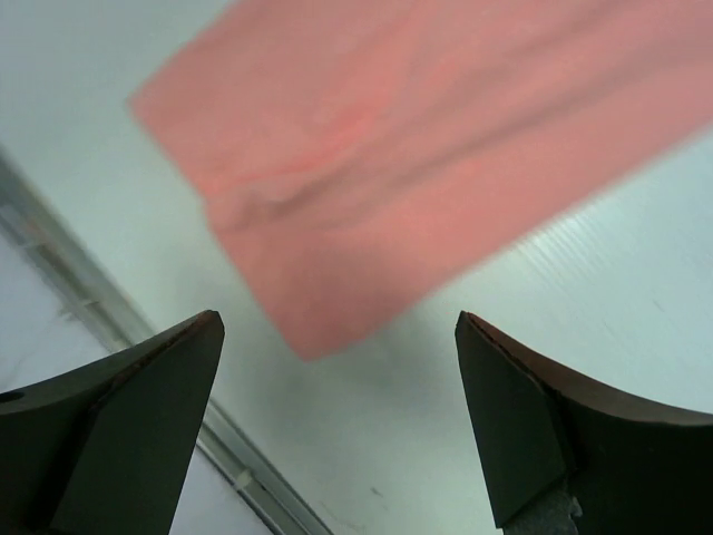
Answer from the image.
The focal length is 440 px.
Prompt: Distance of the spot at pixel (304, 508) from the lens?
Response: The spot at pixel (304, 508) sits about 290 millimeters away.

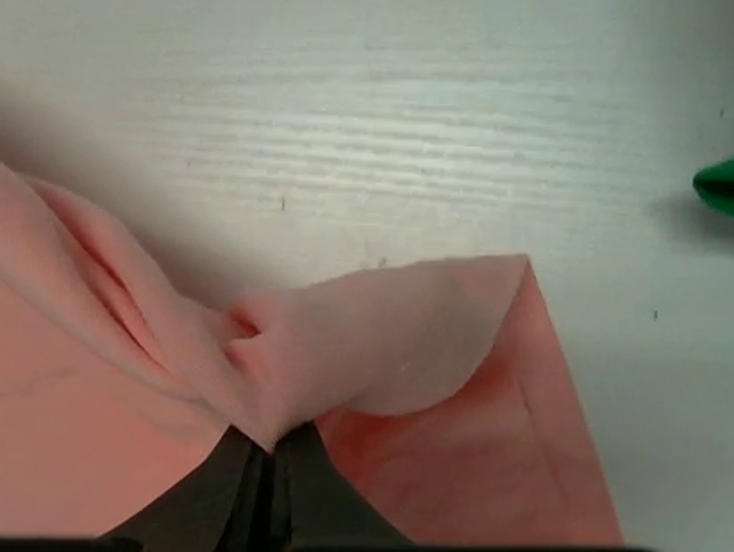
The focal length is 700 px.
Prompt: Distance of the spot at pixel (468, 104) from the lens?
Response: The spot at pixel (468, 104) sits about 241 millimeters away.

